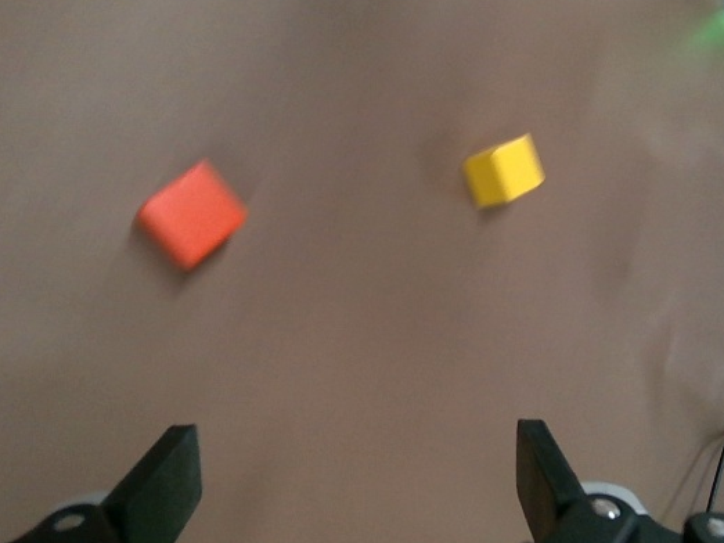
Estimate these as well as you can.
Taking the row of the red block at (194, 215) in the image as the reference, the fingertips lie below it.
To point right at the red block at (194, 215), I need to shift 12.7 centimeters to the left and 5.4 centimeters up.
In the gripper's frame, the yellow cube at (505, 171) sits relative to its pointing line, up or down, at 8.7 centimeters up.
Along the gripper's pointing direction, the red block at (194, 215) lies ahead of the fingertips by 20.7 centimeters.
